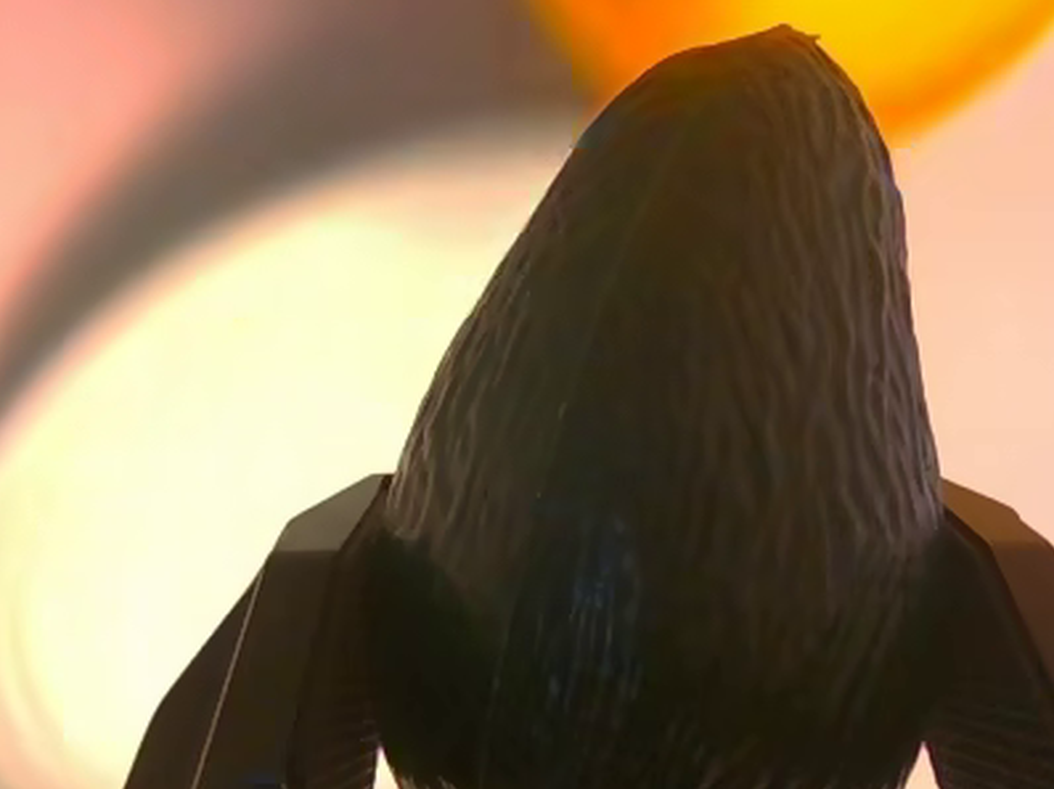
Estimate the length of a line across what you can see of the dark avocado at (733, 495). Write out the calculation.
Physical size ≈ 5.8 cm
Edges: (396, 478), (944, 507)
Size in pixels = √((944 - 396)² + (507 - 478)²) = 549 px
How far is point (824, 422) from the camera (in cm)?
9.7
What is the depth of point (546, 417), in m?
0.097
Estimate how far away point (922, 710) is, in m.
0.110
